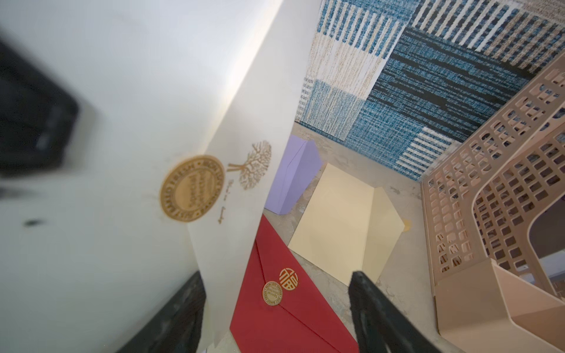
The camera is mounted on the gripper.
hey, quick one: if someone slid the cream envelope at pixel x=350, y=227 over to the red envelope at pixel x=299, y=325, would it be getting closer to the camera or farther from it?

closer

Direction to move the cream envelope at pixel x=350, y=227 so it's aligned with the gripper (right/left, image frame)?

left

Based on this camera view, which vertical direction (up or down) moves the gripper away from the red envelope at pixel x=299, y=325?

up

